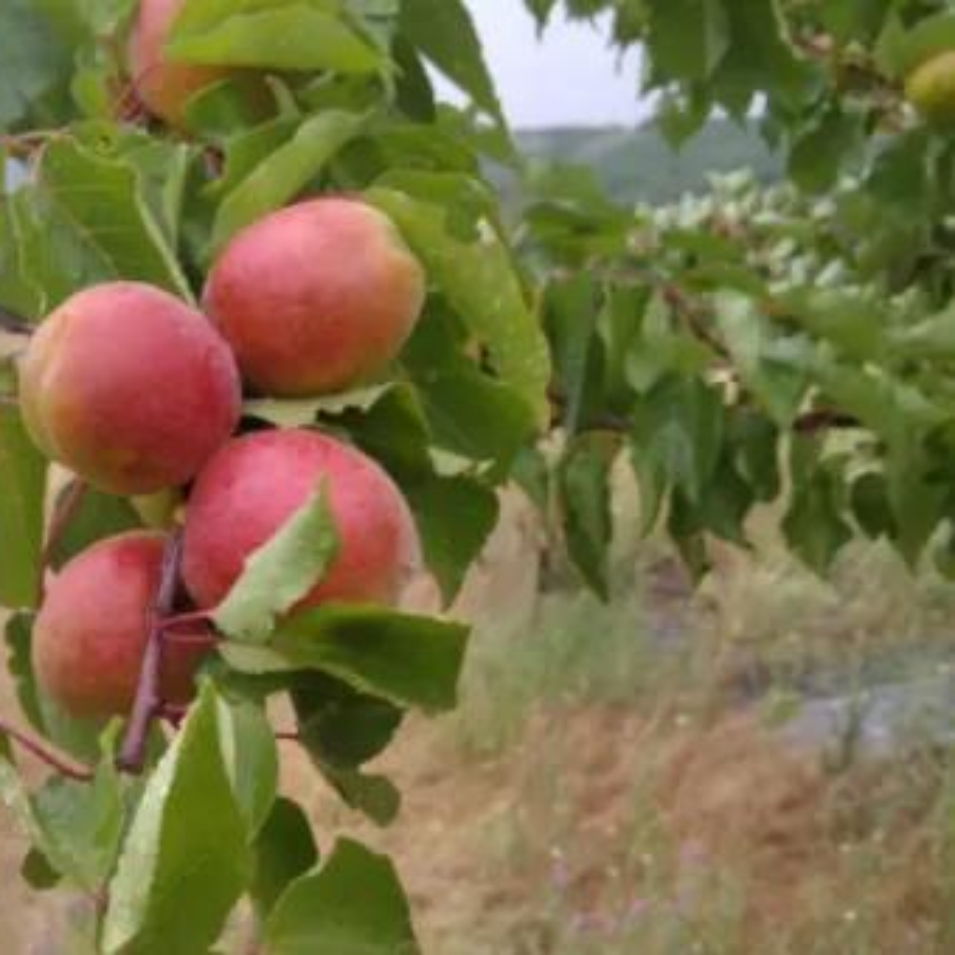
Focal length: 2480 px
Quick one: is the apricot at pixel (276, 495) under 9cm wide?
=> yep
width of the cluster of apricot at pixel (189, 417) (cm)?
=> About 9.6cm across.
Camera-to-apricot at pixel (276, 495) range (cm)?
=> The depth is 52.0cm.
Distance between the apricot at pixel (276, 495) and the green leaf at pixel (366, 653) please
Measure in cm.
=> I'd say 3.8cm.
